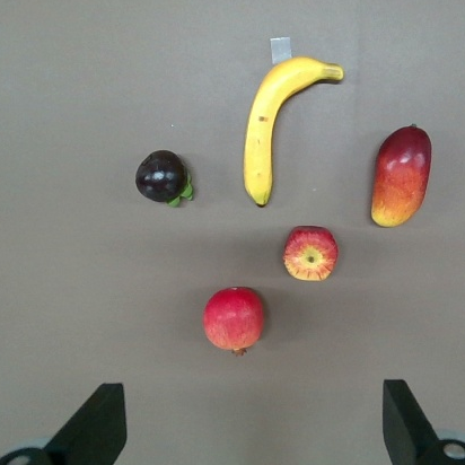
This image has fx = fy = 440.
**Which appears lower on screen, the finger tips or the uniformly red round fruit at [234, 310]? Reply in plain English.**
In the photo, the finger tips appear lower than the uniformly red round fruit at [234, 310].

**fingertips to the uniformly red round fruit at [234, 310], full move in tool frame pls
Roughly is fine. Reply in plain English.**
The fingertips will meet the uniformly red round fruit at [234, 310] after a gripper-frame move of 2 inches left, 3 inches down and 14 inches forward.

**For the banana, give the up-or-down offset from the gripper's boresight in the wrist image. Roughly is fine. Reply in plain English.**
Jog 8 inches up.

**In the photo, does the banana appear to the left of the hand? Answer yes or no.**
no

